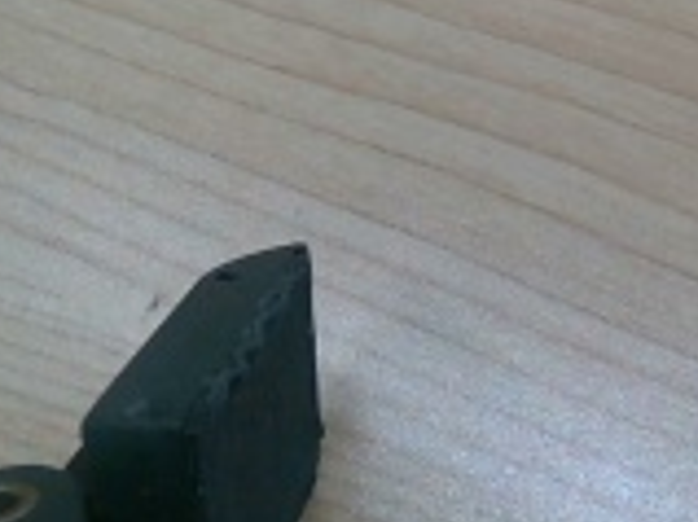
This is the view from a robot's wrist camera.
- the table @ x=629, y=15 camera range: 136 millimeters
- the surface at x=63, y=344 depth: 123 millimeters
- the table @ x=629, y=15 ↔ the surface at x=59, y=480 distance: 104 millimeters
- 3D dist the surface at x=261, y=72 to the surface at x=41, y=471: 82 millimeters
